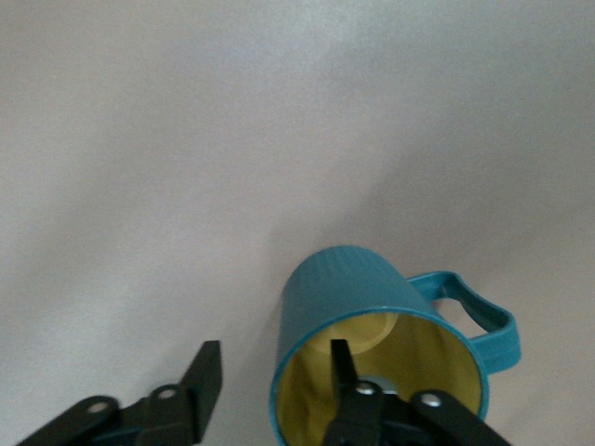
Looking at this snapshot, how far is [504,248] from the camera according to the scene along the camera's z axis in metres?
0.225

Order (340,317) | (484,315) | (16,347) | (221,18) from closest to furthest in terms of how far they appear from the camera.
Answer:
1. (340,317)
2. (484,315)
3. (221,18)
4. (16,347)

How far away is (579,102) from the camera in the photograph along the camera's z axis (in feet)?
0.685

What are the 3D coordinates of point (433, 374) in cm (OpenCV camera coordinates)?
(6.5, 7.3, 17.3)

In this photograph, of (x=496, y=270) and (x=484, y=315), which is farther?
(x=496, y=270)

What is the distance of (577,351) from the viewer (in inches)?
9.43

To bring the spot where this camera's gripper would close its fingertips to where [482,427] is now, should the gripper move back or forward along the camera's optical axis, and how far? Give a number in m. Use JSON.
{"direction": "back", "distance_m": 0.070}

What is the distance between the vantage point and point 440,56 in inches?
7.95

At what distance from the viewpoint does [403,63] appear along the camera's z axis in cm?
20.2

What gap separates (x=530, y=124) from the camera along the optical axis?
21.1 cm

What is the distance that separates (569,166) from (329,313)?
0.605 ft

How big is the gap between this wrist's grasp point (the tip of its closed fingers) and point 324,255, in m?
0.064

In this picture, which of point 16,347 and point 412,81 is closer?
point 412,81

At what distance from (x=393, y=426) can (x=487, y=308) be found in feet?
0.308

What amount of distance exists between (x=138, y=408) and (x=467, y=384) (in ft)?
0.413

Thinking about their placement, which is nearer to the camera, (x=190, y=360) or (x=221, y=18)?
(x=221, y=18)

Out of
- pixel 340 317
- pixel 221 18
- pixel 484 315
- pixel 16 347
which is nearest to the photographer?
pixel 340 317

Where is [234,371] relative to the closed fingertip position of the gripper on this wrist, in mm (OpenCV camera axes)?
(-31, 35, 69)

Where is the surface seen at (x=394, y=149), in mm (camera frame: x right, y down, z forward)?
(56, -44, 211)

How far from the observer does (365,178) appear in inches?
8.41

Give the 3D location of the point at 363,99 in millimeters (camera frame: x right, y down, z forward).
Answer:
(36, -71, 205)

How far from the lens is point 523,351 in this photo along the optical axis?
9.38 inches

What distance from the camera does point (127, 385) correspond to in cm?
23.2

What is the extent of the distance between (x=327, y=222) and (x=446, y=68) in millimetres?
111

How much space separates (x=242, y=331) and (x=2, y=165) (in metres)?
0.169

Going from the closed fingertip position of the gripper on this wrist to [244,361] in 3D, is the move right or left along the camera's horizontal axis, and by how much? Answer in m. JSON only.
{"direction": "left", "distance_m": 0.025}

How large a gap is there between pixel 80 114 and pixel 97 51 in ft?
0.117
